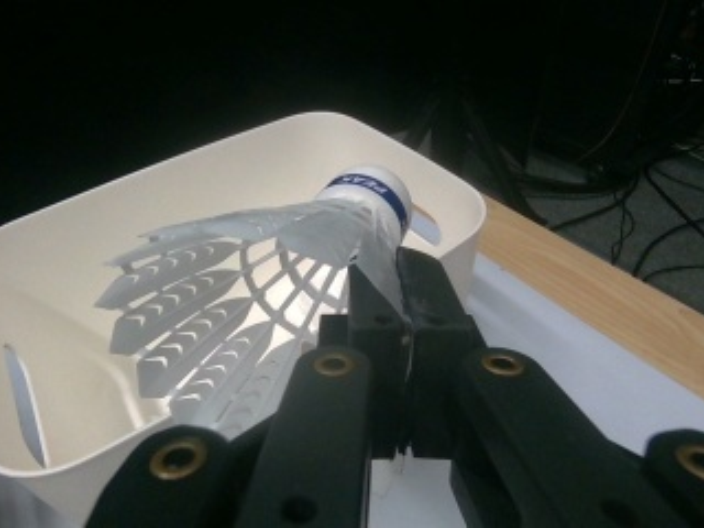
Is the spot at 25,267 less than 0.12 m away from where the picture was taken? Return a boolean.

False

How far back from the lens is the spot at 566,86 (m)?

About 1.307 m.

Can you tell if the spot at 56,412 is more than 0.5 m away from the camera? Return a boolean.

False

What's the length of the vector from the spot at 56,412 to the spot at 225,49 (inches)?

It comes to 40.0 in.

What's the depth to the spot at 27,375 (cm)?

Looks like 26.3 cm.

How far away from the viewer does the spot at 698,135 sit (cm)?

Approximately 173.2 cm.

